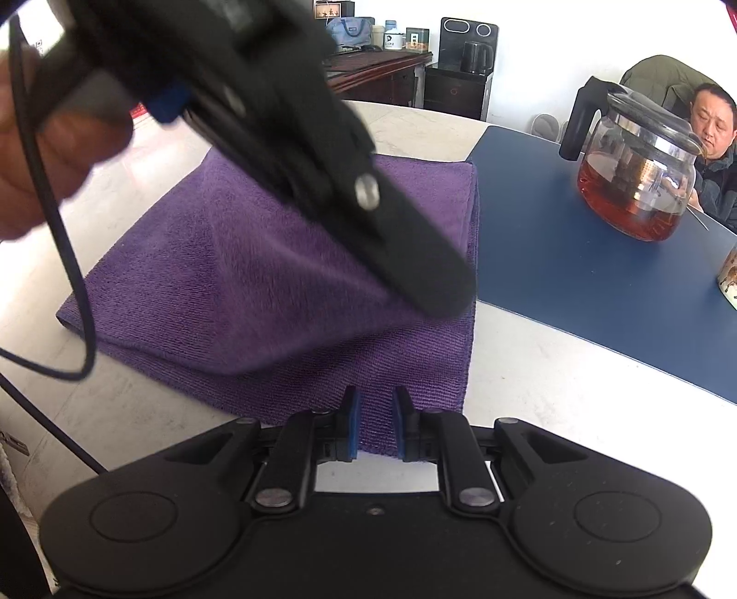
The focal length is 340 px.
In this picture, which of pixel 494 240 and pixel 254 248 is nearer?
pixel 254 248

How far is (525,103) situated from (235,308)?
5.822ft

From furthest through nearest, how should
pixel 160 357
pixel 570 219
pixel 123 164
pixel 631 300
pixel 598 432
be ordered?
pixel 123 164
pixel 570 219
pixel 631 300
pixel 160 357
pixel 598 432

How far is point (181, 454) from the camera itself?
0.063 meters

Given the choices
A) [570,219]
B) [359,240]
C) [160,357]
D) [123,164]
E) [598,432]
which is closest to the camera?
[359,240]

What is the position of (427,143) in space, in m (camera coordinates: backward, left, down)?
(-0.355, -0.059, -0.196)

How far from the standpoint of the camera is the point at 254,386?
0.520ft

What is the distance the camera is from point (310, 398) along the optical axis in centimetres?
14.2

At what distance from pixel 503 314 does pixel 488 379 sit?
0.047 meters

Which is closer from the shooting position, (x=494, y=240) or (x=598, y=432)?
(x=598, y=432)

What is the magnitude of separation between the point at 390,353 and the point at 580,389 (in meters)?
0.105

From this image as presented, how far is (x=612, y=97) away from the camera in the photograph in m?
0.201

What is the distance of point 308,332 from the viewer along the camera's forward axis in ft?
0.567

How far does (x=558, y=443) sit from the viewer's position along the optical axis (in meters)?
0.068

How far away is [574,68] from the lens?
1.102m

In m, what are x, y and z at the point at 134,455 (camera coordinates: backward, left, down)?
(-0.130, 0.121, 0.070)

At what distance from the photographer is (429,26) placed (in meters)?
1.237

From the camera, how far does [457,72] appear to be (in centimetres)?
120.9

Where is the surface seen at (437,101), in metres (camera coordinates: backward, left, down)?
(-1.352, -0.287, -0.995)

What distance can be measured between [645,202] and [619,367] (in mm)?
169

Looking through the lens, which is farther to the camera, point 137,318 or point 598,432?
point 137,318

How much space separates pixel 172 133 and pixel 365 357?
1.826 ft

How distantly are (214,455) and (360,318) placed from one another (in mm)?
115
